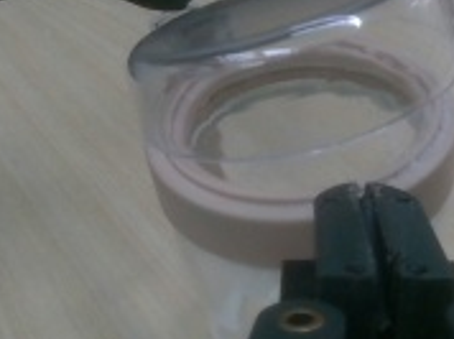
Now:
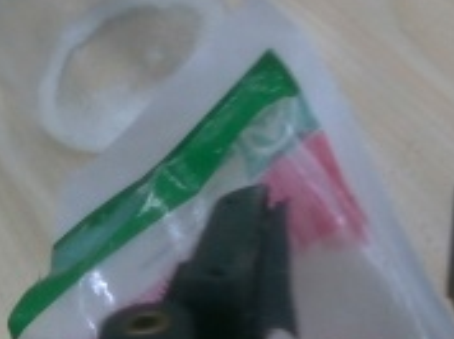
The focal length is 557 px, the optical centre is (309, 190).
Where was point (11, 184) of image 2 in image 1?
out of view
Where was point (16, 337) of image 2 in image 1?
out of view
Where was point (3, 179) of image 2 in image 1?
out of view
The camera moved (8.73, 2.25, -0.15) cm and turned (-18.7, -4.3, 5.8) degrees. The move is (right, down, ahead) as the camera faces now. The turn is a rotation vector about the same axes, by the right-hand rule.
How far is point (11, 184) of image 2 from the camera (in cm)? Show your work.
Match in image 1: out of view, so can't triangulate
Estimated depth ≈ 19.4 cm
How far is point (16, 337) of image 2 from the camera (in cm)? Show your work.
Match in image 1: out of view, so can't triangulate
Estimated depth ≈ 16.0 cm
